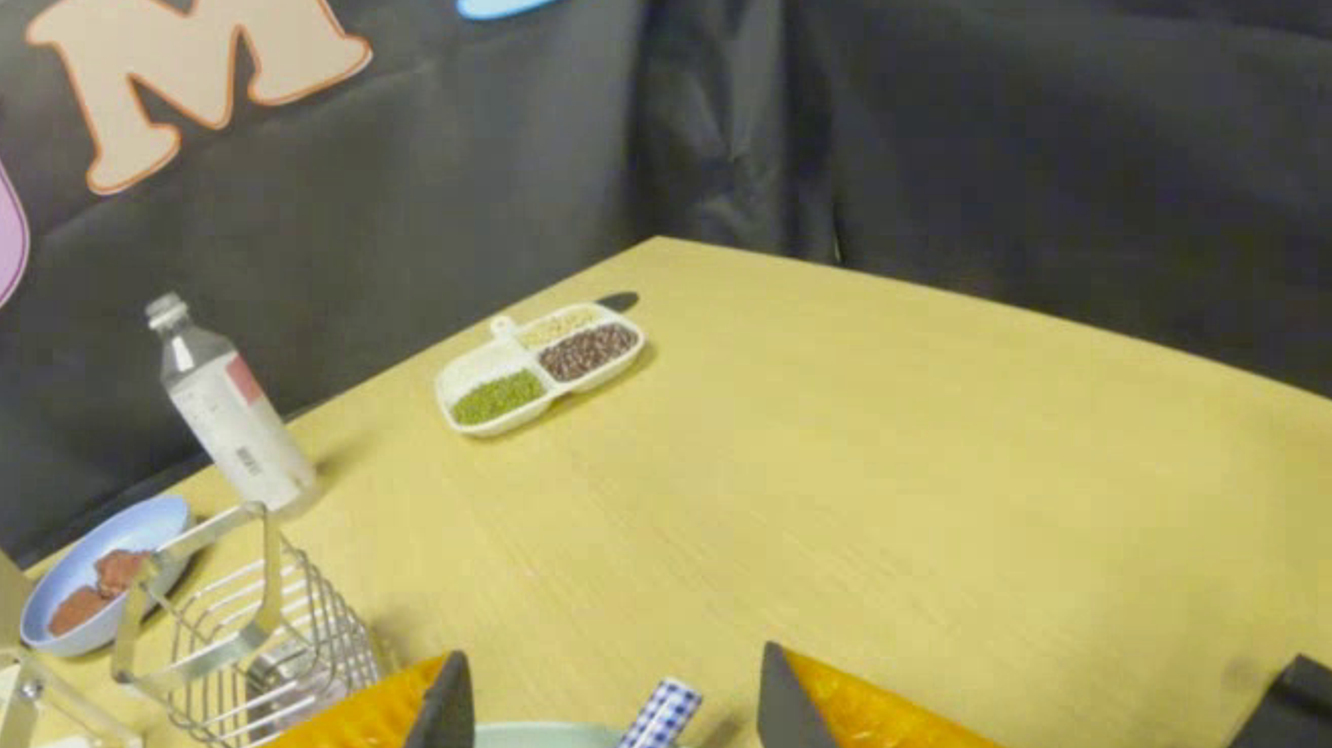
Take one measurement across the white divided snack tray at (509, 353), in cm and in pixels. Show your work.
True span: about 17.6 cm
Edge pixels: (438, 408), (620, 314)
Span in pixels = sqrt((620 - 438)^2 + (408 - 314)^2) = 205 px
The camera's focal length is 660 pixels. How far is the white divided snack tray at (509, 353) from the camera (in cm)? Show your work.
Depth = focal length * true span / span in pixels = 660 * 17.6 / 205 = 56.7 cm
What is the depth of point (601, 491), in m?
0.367
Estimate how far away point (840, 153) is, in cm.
89.8
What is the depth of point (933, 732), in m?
0.095
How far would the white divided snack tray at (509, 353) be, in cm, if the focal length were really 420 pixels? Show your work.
Depth = focal length * true span / span in pixels = 420 * 17.6 / 205 = 36.1 cm
